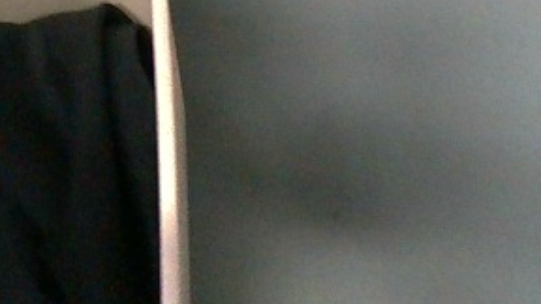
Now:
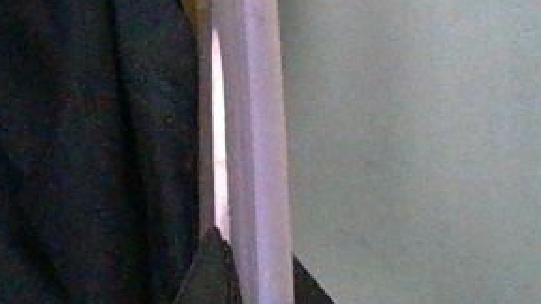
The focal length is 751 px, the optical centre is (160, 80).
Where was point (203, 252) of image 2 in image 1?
on the gripper
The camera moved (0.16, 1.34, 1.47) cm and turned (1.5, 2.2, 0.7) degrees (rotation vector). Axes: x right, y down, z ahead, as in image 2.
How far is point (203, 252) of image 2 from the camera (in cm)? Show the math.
Match in image 1: it moves with the camera, so can't triangulate
Depth by eye: about 9.0 cm
